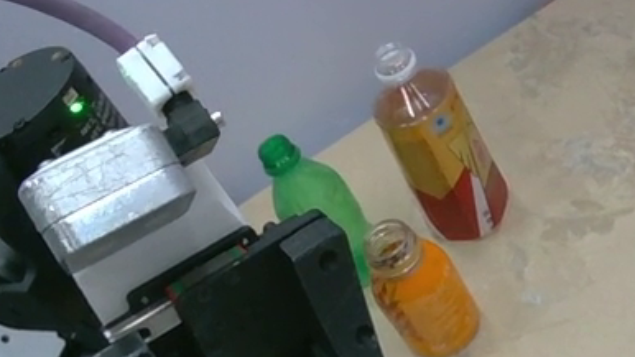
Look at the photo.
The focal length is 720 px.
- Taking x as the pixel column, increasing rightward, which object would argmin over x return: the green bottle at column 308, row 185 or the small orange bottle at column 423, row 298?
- the green bottle
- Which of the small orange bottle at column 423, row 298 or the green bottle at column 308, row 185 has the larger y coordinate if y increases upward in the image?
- the green bottle
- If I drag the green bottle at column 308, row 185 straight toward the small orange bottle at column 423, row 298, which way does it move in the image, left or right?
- right
